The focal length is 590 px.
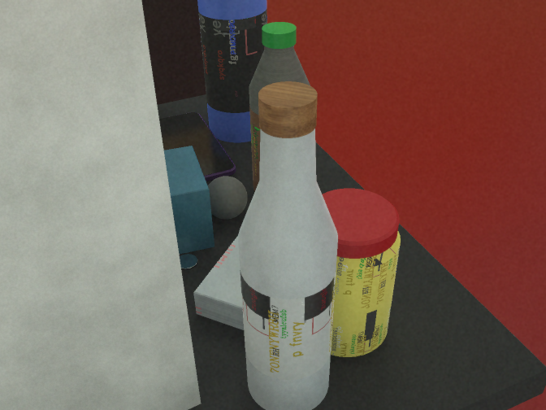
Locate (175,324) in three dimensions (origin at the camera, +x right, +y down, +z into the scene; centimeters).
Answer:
(-6.1, 7.5, 36.6)

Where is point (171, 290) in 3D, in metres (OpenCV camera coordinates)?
(-0.060, 0.050, 0.349)

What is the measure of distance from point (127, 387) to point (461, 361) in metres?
0.25

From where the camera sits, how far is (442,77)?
226.2 centimetres

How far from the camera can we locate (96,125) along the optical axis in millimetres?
271

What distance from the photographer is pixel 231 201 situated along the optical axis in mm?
567

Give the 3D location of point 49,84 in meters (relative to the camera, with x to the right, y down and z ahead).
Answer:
(-0.095, -0.052, 0.251)

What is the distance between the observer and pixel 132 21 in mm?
254

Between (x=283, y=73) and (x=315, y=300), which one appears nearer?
(x=315, y=300)

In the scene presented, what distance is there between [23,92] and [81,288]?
11.5 cm

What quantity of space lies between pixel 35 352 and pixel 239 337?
182mm

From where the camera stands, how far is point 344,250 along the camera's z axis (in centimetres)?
38.8

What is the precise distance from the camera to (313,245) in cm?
33.0

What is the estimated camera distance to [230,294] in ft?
1.55

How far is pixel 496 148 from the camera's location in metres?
1.84

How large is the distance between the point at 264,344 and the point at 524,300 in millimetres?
1114

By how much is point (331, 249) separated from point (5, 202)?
17.5 centimetres

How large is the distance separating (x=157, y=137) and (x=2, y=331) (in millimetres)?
130

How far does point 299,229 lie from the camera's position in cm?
32.5
